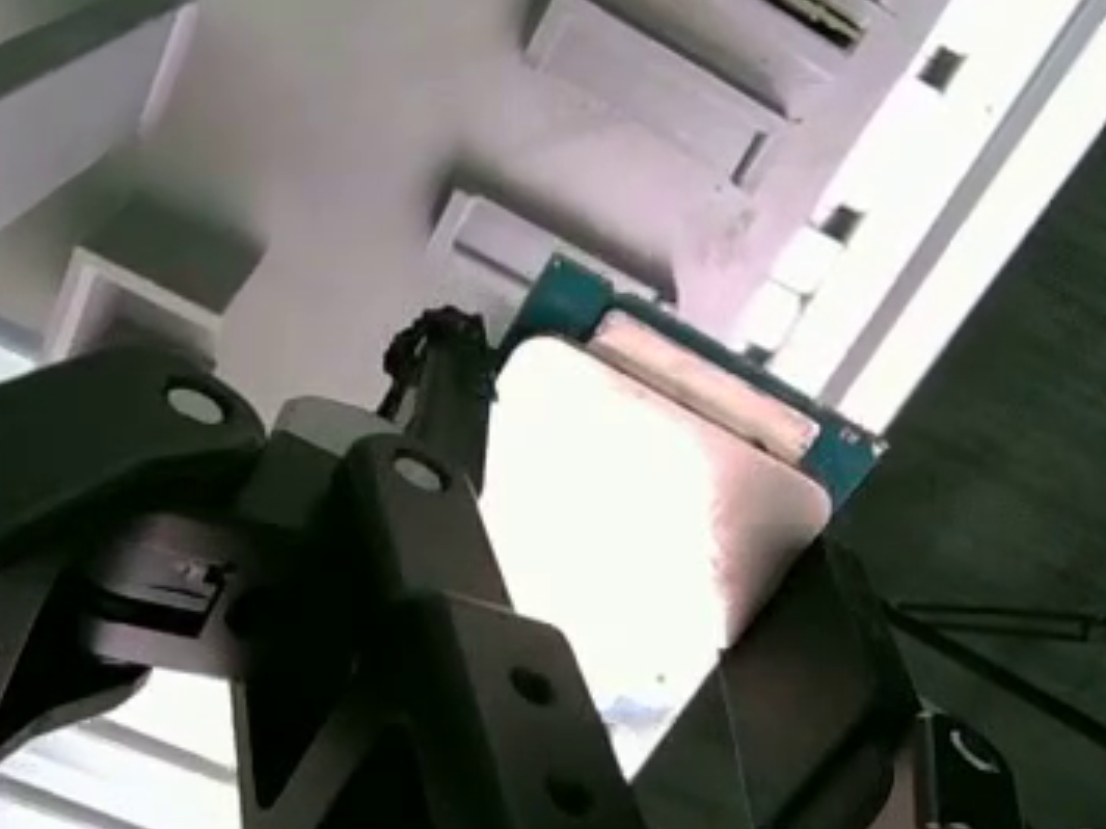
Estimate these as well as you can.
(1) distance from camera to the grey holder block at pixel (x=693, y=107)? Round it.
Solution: That's 26 cm.
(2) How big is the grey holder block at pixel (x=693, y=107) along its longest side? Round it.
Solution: That's around 5 cm.
